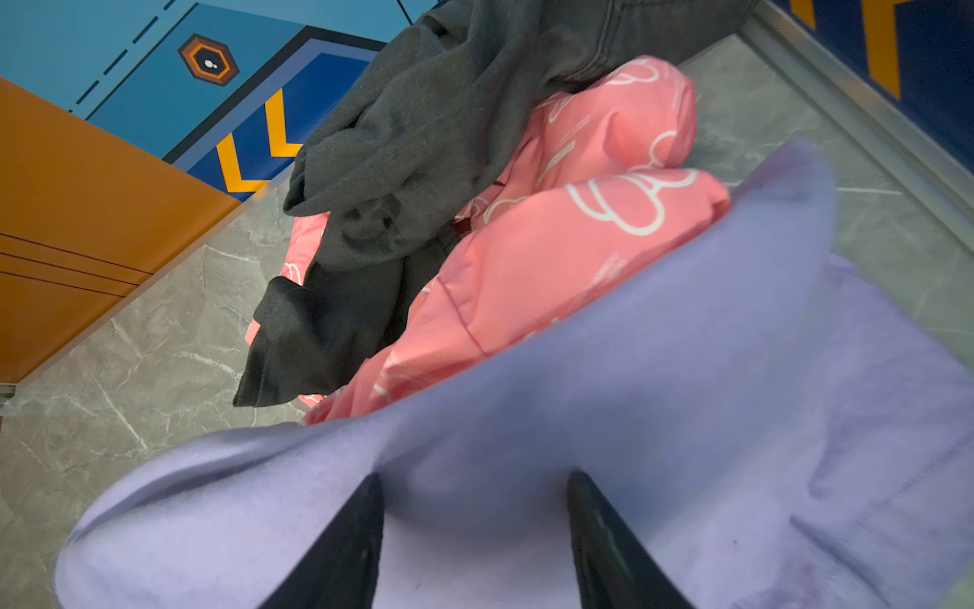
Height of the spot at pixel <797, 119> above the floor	0.0 cm.
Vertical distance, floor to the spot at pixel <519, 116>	10.1 cm.
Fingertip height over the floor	16.4 cm.
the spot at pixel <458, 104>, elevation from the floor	13.1 cm.
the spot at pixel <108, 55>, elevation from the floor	15.8 cm.
